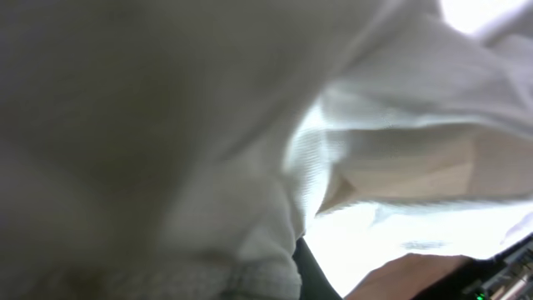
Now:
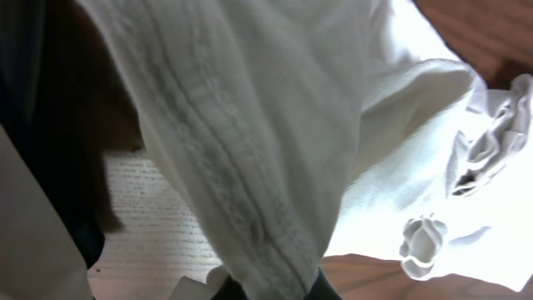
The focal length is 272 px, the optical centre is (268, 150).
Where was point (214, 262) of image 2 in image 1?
out of view
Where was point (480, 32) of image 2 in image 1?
out of view
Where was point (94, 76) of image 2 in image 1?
out of view
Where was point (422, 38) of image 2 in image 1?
out of view
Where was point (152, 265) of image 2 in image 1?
out of view
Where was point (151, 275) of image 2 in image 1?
out of view
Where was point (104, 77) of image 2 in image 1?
out of view
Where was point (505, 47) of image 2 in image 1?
out of view
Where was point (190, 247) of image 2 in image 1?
out of view
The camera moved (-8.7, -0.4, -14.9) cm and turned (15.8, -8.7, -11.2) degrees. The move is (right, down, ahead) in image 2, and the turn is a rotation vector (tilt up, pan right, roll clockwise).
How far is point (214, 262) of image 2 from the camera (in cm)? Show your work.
In image 1: out of view, so can't triangulate
Depth by eye ~ 21.8 cm
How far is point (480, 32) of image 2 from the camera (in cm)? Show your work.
In image 1: out of view, so can't triangulate
Depth by eye ~ 19.6 cm
